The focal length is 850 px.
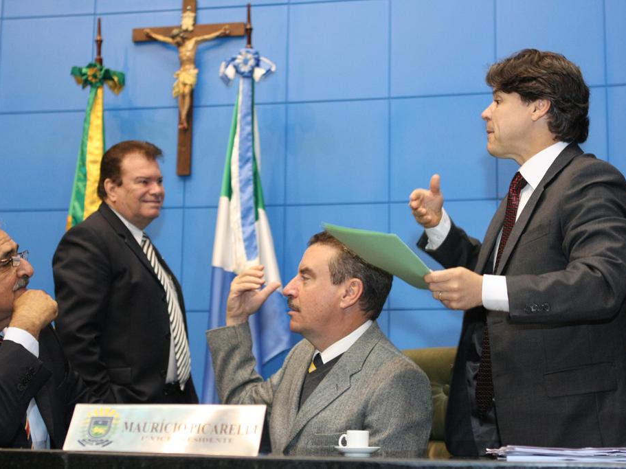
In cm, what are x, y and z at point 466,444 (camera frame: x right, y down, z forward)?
(42, 58, 236)

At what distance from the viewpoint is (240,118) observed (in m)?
4.22

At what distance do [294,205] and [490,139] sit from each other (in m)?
2.04

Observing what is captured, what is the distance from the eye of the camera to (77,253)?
3.31 meters

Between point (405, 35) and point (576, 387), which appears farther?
point (405, 35)

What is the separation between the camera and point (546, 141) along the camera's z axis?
2.39 m

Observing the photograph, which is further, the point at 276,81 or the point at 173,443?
the point at 276,81

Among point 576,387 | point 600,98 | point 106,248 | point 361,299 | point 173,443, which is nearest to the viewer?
point 173,443

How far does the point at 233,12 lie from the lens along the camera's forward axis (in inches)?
180

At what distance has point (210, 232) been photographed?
4484mm

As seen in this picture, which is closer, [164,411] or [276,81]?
[164,411]

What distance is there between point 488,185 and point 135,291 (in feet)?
6.07

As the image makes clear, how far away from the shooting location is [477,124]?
425 cm

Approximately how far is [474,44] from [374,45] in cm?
51

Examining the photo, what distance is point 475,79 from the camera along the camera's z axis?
14.1ft

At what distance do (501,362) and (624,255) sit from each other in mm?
414

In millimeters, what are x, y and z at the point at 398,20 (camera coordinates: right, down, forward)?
(444, -1105, 4410)

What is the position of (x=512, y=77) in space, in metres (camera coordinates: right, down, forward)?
(0.56, -0.44, 2.41)

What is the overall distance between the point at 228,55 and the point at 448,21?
116 cm

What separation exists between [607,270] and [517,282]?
207 millimetres

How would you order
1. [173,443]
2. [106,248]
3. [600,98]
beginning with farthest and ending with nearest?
1. [600,98]
2. [106,248]
3. [173,443]

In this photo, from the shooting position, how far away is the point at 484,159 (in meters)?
4.23

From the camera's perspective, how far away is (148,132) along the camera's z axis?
4.59m
